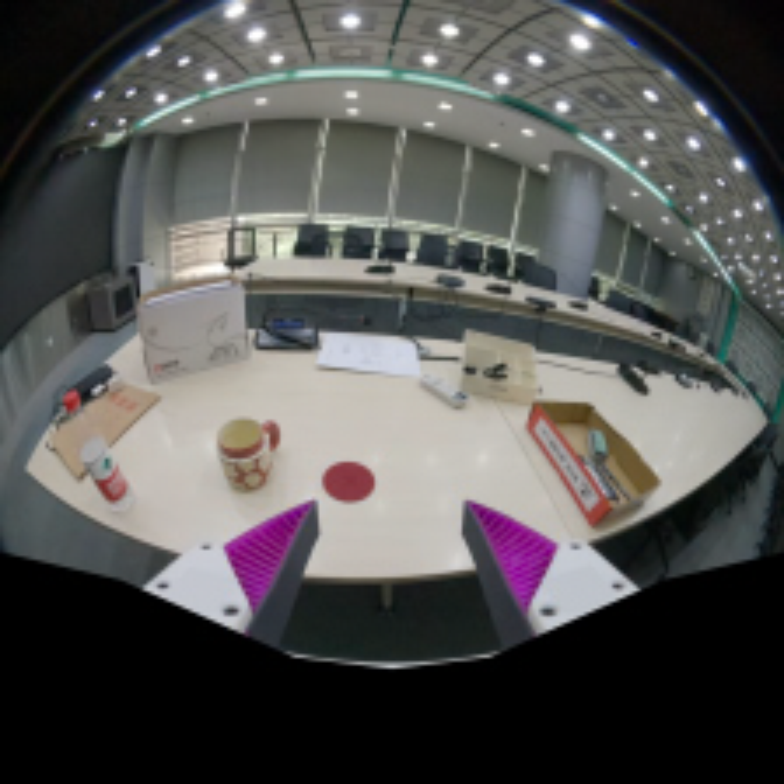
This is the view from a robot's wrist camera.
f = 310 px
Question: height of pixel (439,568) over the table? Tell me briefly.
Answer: It's 0.000 meters up.

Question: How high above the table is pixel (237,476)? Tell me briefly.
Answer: Its height is 0.041 meters.

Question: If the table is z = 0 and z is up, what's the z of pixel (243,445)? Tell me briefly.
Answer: It's 0.092 meters up.

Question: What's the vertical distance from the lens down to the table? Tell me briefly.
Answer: It's 0.402 meters up.

